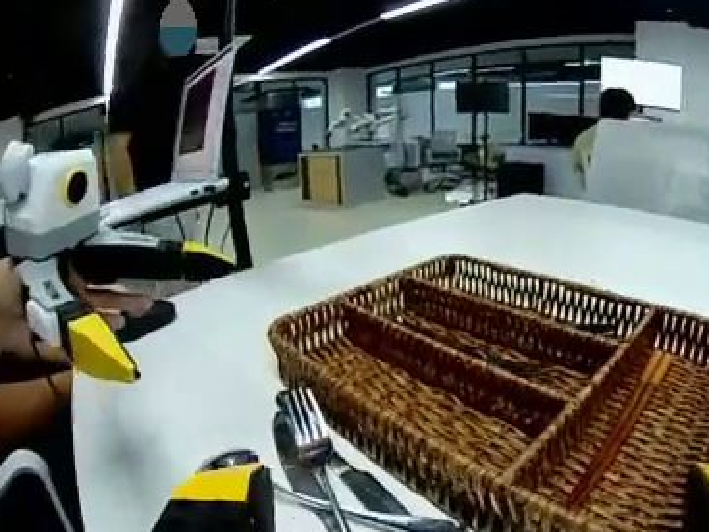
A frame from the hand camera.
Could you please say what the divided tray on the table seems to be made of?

It seems to be made of woven brown wicker or a similar material.

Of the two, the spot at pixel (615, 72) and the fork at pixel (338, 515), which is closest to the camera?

the fork at pixel (338, 515)

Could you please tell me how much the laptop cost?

Sorry, the photo can't show that.

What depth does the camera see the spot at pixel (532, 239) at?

68.9 cm

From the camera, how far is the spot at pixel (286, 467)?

26.2 cm

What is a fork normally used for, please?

Picking up and eating food.

